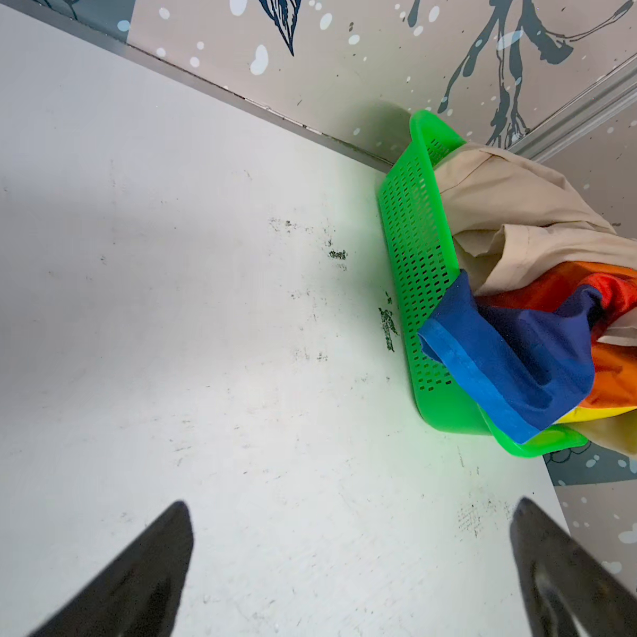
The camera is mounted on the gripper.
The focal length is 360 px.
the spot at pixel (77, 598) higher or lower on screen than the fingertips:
lower
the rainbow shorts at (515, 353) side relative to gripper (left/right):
right
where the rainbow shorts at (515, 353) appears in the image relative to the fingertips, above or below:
above
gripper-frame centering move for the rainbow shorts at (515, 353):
12.3 cm right / 5.4 cm down
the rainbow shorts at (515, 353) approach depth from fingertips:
15.6 cm
